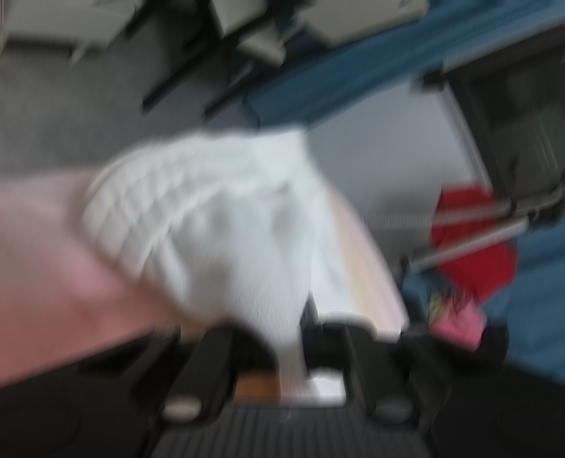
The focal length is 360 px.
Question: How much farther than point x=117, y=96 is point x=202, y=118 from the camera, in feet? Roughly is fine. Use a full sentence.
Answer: The depth of point x=202, y=118 exceeds that of point x=117, y=96 by 1 foot.

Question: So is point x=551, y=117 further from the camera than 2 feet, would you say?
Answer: Yep

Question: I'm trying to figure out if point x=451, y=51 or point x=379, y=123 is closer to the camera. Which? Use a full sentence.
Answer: Between point x=451, y=51 and point x=379, y=123, the one that comes first in depth is point x=451, y=51.

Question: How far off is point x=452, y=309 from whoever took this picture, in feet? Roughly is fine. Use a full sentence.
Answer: Point x=452, y=309 sits 4 feet from the camera.

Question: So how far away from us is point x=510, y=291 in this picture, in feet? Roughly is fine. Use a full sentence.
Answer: Measured from the camera, point x=510, y=291 is 5 feet away.

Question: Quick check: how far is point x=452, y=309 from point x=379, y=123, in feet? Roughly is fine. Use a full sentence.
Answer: Between point x=452, y=309 and point x=379, y=123, the distance is 3 feet.

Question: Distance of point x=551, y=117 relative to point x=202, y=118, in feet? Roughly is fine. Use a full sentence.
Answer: A string stretched from point x=202, y=118 to point x=551, y=117 would measure 5 feet.

